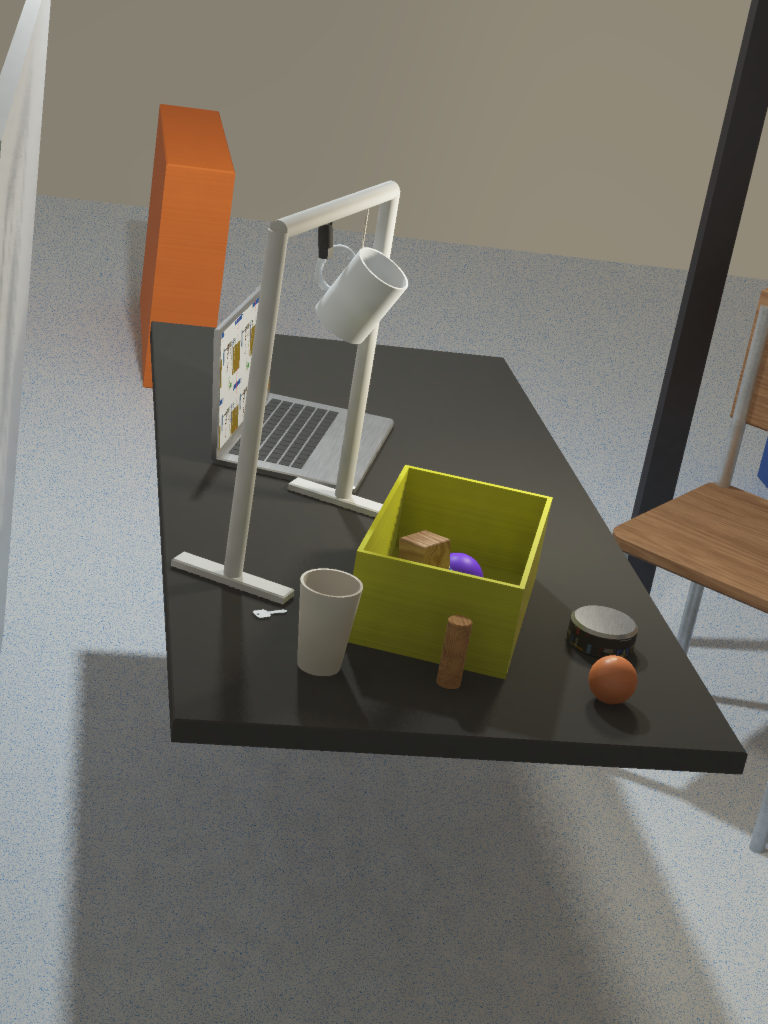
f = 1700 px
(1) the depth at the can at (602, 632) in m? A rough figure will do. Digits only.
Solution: 2.1
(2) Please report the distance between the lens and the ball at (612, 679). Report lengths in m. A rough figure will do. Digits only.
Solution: 2.0
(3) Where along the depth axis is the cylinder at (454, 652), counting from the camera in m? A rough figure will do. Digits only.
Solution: 1.9
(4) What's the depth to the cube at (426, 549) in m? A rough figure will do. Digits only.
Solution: 2.0
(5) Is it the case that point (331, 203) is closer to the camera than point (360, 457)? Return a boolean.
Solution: True
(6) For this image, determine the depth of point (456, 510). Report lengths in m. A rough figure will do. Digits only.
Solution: 2.3
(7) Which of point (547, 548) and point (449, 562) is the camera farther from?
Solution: point (547, 548)
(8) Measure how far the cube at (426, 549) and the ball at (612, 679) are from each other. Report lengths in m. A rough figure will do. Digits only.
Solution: 0.3
